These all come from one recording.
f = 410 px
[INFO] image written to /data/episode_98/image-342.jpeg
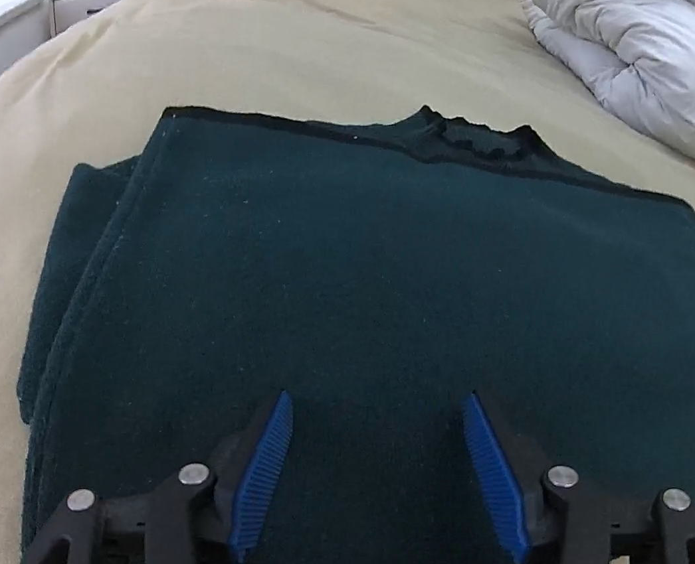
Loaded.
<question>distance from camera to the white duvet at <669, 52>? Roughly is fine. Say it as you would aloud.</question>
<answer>thirty-five centimetres</answer>
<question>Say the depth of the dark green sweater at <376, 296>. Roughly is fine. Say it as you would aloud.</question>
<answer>fifteen centimetres</answer>
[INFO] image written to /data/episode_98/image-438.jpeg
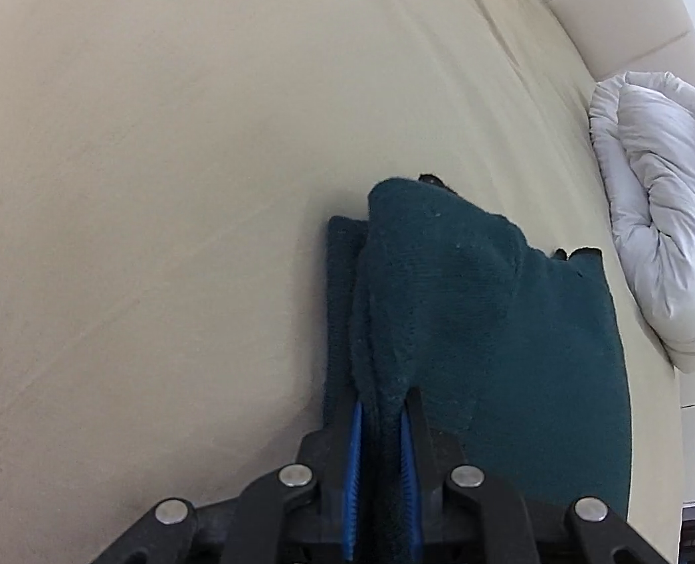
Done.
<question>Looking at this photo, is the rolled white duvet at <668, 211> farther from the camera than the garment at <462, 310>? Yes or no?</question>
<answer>yes</answer>
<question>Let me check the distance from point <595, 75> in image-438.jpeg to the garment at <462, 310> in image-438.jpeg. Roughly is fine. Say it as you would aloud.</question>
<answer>one hundred seventy-five centimetres</answer>
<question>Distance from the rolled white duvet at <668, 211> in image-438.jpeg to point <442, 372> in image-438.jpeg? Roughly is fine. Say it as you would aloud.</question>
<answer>sixty-eight centimetres</answer>
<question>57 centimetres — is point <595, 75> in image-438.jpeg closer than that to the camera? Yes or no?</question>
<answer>no</answer>
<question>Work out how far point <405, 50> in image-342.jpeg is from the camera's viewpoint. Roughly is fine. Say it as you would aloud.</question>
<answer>forty-one centimetres</answer>
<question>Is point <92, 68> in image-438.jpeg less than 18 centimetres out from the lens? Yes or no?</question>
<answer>yes</answer>
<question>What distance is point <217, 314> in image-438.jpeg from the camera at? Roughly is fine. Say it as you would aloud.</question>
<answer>eleven centimetres</answer>
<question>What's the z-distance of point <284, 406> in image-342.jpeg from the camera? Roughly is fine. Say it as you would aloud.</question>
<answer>eleven centimetres</answer>
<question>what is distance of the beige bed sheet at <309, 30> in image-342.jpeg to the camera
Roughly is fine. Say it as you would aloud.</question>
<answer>forty centimetres</answer>
